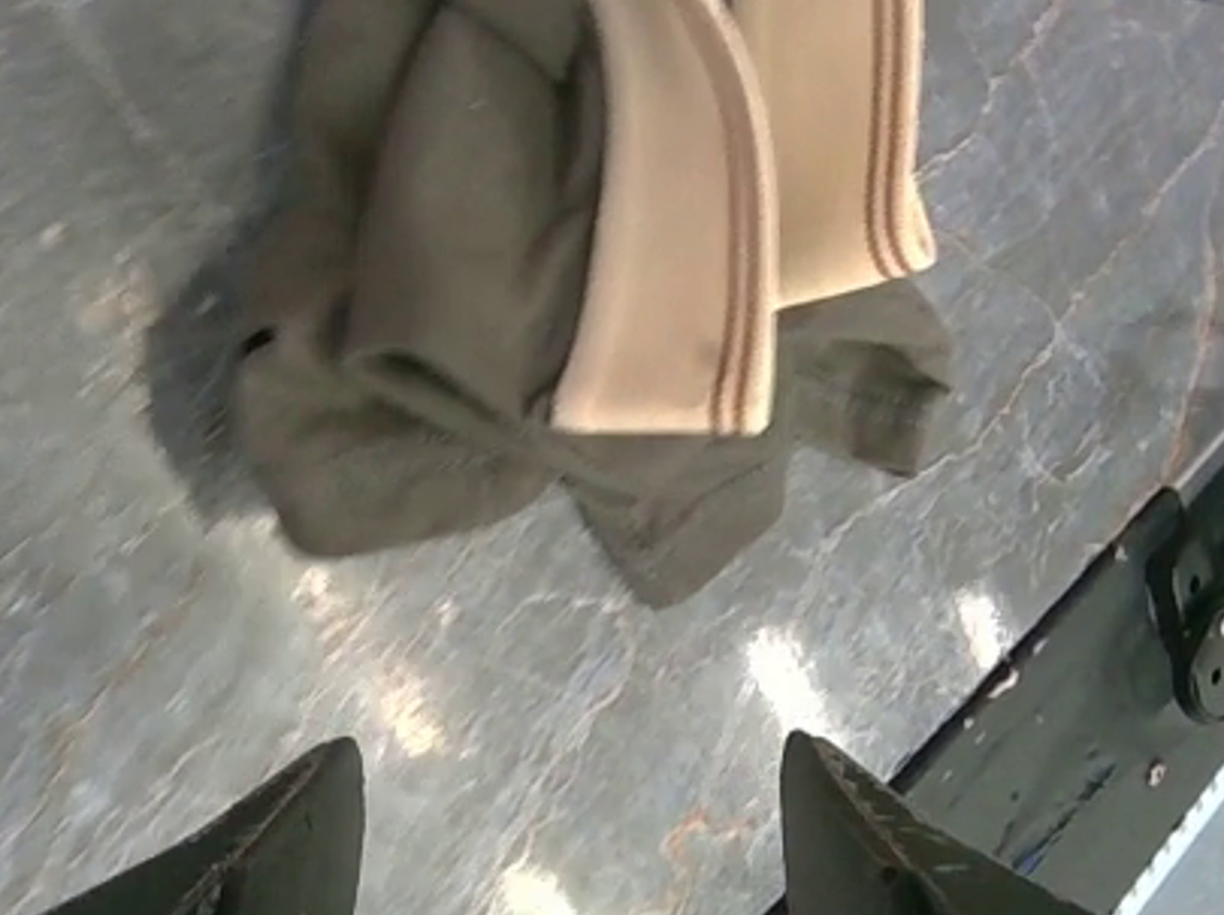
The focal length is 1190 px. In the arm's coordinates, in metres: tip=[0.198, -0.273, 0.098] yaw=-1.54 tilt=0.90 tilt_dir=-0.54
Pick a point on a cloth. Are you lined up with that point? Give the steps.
Cloth: at (460, 261)
Spot straight below the gripper: (308, 661)
Error right in the image ≈ 0.012 m
Error up in the image ≈ 0.068 m
Image right, in the arm's axes = (cos(yaw), sin(yaw)) = (cos(-1.54), sin(-1.54)) = (0.031, -1.000)
Image up, in the arm's axes = (-sin(yaw), cos(yaw)) = (1.000, 0.031)
Move = error right × image right + error up × image up = 0.012 × (0.031, -1.000) + 0.068 × (1.000, 0.031) = (0.068, -0.010) m
New position = tip + move = (0.198, -0.273) + (0.068, -0.010) = (0.266, -0.283) m
Length of the move = √(0.068² + (-0.010)²) = 0.069 m
Lined up (within 0.02 m)? 0.069 ≥ 0.02, so no
